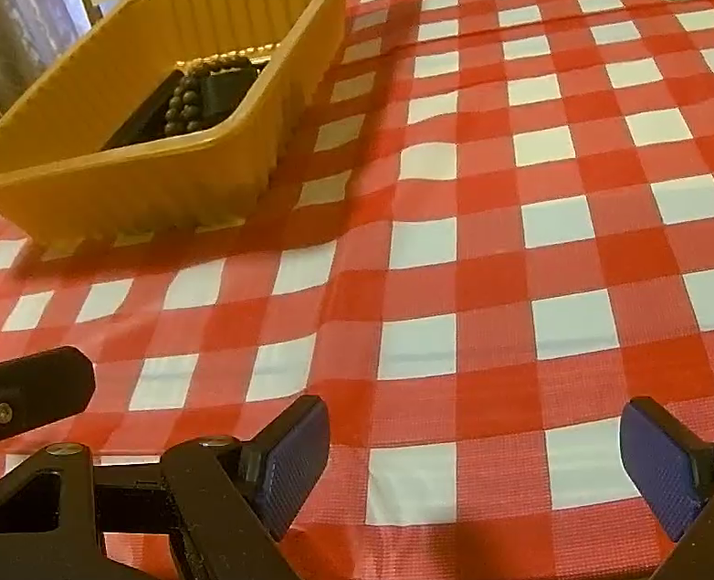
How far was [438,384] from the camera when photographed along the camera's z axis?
0.745ft

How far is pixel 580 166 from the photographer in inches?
11.26

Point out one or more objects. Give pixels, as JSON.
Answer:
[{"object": "golden plastic tray", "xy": [295, 16]}, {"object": "brown bead bracelet", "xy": [190, 99]}]

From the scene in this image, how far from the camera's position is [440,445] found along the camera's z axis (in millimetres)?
210

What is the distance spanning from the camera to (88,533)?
7.1 centimetres

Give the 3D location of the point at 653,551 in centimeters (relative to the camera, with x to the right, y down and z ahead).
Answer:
(7.6, 7.1, 16.1)

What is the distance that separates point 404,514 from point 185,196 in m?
0.195

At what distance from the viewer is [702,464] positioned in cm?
8.8

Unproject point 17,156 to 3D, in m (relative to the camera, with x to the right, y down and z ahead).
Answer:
(-0.217, -0.078, 0.388)

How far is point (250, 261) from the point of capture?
0.311 m

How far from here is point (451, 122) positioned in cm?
34.2

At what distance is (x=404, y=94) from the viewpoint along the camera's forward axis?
1.250ft

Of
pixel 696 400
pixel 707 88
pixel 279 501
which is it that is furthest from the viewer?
pixel 707 88

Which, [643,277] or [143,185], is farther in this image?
[143,185]

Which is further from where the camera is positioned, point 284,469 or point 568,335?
point 568,335

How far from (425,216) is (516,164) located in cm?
5.0

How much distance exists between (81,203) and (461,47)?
244 millimetres
